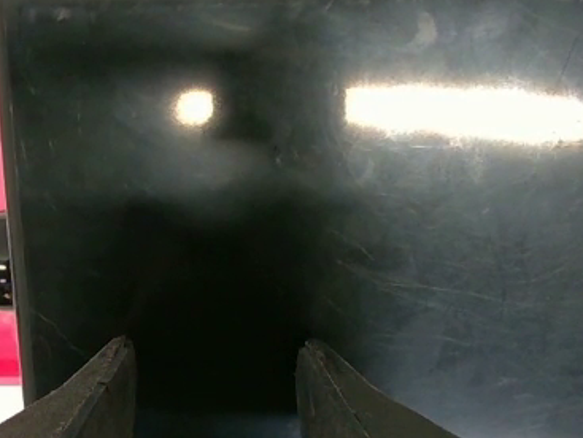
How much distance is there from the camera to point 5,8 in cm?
13.8

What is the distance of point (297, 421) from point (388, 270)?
0.143 ft

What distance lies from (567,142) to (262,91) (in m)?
0.068

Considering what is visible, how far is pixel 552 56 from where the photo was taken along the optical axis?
0.142m

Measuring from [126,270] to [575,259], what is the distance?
10.4 cm

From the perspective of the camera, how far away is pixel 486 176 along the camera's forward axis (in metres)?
0.145

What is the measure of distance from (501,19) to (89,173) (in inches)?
3.79

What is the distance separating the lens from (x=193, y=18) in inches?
5.44

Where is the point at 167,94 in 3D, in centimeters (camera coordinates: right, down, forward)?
(-2.8, -2.8, 14.0)

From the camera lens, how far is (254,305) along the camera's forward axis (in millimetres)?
148

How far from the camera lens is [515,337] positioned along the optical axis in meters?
0.152

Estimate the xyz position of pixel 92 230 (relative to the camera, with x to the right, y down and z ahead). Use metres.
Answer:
(-0.047, 0.003, 0.144)

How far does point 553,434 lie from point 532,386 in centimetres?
1.4

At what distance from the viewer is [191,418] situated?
152 mm

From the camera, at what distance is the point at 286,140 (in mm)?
142

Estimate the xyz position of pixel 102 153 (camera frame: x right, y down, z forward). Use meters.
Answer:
(-0.043, -0.015, 0.141)

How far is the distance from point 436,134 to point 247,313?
59 millimetres

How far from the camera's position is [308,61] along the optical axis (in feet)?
0.460
